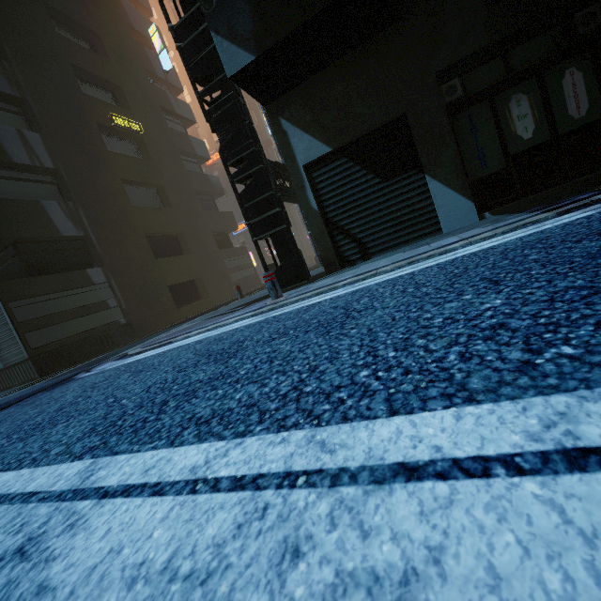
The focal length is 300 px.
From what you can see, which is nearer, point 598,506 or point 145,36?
point 598,506

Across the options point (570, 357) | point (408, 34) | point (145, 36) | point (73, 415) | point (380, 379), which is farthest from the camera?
point (145, 36)

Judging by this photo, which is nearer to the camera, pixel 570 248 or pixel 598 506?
pixel 598 506

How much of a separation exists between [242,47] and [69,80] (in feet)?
51.2

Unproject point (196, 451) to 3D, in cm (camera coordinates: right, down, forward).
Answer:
(-40, 59, 117)

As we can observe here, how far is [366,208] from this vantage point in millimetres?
6633

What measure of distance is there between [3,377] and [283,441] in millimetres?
14972

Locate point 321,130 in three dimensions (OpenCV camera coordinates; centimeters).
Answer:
(45, -366, 645)

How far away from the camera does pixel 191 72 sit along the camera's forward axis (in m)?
6.99

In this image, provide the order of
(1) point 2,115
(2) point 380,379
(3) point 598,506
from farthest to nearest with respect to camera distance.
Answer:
(1) point 2,115
(2) point 380,379
(3) point 598,506

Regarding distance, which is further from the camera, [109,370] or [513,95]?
[513,95]

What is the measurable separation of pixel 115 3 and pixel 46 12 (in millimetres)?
7223

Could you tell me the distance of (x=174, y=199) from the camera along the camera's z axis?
19.1 meters

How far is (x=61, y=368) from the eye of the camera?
10.9 metres

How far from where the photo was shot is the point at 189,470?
1058 mm

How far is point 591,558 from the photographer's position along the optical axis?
0.43 metres

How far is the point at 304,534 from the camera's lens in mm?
635

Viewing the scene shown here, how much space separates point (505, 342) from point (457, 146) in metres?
6.36

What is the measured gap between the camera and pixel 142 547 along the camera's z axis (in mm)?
778

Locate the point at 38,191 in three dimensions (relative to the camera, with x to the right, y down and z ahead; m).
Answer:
(-10.90, -4.55, 12.48)

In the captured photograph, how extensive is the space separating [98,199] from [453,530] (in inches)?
698

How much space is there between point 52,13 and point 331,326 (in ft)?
78.3

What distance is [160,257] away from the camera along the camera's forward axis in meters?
17.5
